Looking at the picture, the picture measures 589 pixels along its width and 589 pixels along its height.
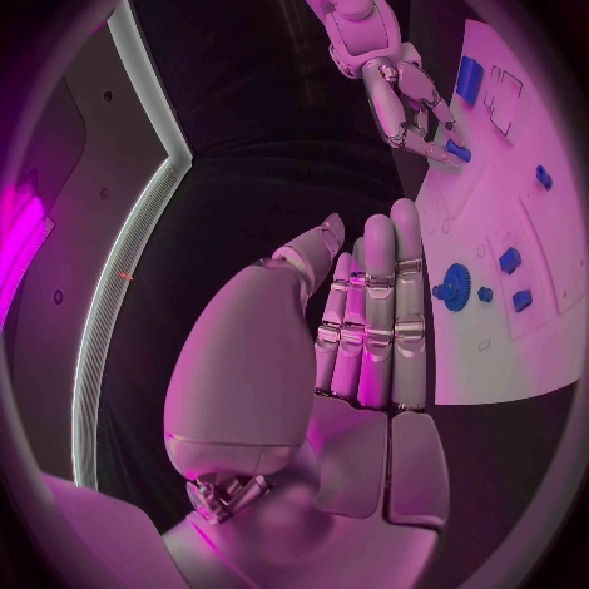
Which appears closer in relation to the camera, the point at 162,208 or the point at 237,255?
the point at 237,255

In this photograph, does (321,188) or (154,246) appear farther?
(154,246)

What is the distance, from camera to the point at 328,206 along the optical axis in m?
0.752

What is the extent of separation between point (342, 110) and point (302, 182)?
0.447 metres

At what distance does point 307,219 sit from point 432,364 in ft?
2.187

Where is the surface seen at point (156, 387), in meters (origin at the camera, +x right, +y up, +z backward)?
(-0.741, -0.400, -0.675)

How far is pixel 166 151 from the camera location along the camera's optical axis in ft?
3.492

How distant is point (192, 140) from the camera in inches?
48.39

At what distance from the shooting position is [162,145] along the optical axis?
1019 millimetres

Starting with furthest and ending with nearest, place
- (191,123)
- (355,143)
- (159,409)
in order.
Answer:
(191,123), (355,143), (159,409)

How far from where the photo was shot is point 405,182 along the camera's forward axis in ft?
1.365

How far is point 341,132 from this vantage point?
32.61 inches

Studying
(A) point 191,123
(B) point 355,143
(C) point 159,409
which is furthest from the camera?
(A) point 191,123

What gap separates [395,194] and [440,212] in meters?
0.582

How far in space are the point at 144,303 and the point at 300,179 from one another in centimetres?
115.2

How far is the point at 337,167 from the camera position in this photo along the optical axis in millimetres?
821

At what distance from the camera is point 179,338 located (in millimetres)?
728

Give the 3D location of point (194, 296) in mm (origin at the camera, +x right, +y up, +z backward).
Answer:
(-508, -7, -777)

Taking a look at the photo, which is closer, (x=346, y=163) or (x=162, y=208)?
(x=346, y=163)

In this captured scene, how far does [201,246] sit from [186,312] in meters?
0.315

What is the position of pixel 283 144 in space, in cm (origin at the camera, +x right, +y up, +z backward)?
(-7.5, 81.7, -98.4)

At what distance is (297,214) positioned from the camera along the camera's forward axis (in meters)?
0.775

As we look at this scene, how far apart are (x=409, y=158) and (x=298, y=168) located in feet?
2.124
